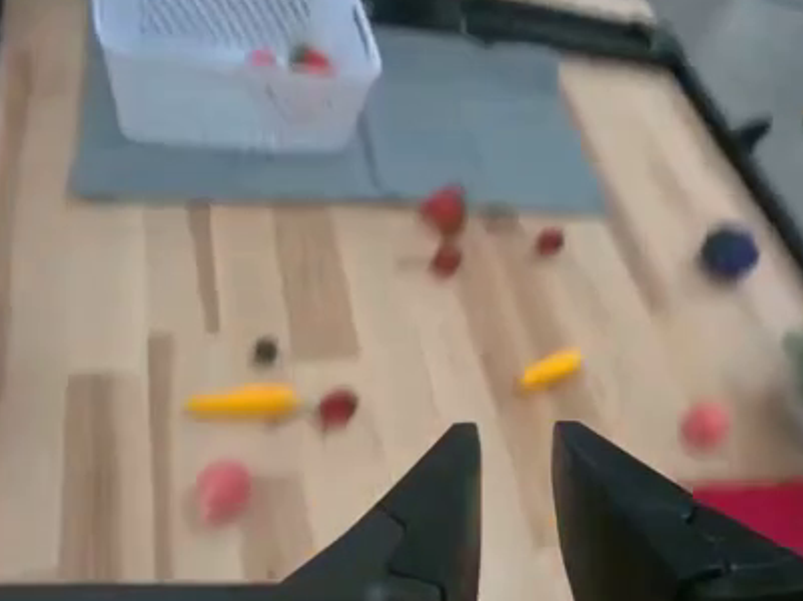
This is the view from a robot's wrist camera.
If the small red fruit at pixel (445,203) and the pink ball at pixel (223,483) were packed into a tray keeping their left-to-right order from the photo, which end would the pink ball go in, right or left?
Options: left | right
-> left
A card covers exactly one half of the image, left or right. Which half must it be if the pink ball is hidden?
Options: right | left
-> left
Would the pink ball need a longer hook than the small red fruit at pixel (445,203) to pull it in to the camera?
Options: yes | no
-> no
